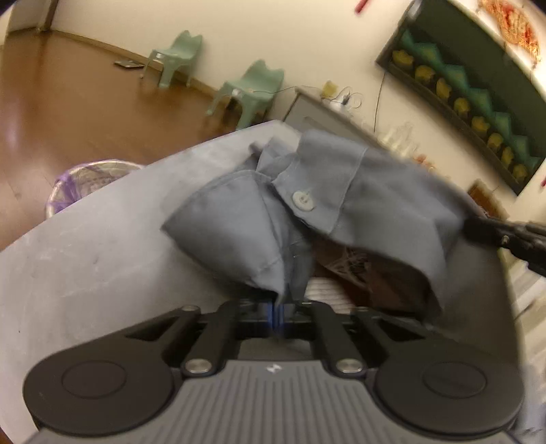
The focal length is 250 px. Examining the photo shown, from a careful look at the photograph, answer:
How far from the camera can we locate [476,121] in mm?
1183

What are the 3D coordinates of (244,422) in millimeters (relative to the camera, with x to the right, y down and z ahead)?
(-7, 41, 43)

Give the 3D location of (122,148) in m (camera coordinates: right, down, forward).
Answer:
(-0.738, -0.398, 1.029)

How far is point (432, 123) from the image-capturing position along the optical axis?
4.636 feet

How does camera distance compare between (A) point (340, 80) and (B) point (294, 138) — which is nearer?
(B) point (294, 138)

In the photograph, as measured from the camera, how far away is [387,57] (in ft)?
4.100

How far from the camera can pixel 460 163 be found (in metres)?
1.447

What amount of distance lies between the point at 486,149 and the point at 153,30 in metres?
3.026

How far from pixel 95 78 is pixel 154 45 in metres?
0.781

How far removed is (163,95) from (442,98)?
1.978 meters

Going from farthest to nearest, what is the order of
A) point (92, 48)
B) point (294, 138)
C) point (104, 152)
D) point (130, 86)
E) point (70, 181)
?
point (92, 48)
point (130, 86)
point (104, 152)
point (294, 138)
point (70, 181)

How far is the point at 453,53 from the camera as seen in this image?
40.45 inches

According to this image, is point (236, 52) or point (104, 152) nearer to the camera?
point (104, 152)

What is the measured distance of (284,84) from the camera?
65.52 inches

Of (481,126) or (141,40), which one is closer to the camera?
(481,126)

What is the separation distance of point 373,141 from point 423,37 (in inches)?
34.01

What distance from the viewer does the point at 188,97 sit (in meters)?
1.749

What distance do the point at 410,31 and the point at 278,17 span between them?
3.143 ft

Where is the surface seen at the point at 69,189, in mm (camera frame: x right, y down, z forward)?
(-405, -81, 378)

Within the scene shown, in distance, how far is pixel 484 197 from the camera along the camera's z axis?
1443 millimetres

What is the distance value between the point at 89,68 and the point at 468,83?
291.7cm

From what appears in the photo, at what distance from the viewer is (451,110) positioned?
1.239 meters

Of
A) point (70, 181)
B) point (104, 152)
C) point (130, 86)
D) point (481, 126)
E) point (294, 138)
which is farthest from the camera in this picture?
point (130, 86)
